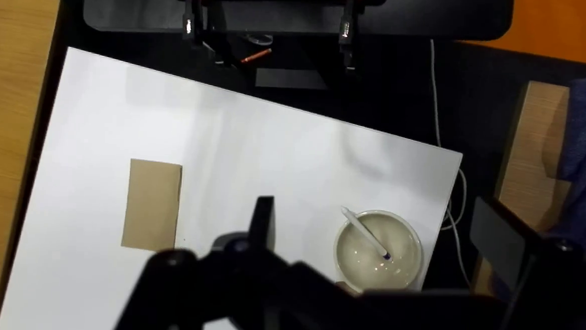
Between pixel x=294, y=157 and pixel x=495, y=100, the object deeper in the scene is pixel x=495, y=100.
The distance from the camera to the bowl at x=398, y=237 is 0.581 metres.
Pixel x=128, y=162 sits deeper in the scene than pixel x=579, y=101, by 0.130 metres.
